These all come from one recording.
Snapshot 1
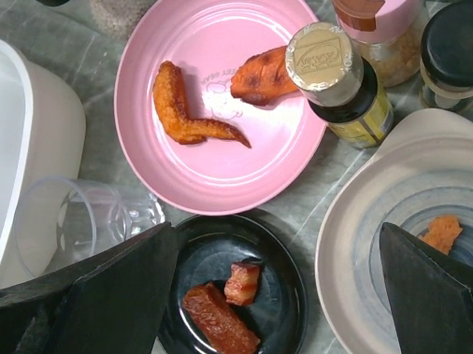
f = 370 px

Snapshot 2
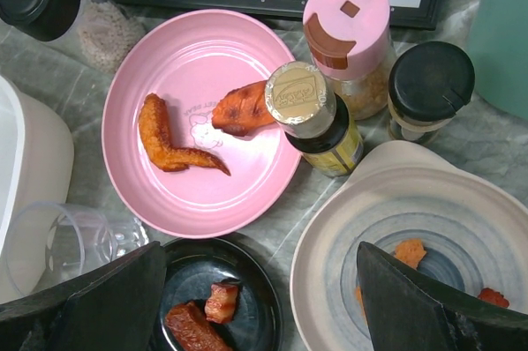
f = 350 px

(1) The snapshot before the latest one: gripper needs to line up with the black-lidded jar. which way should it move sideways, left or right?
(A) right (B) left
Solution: (A)
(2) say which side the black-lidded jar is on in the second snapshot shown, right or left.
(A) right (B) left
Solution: (A)
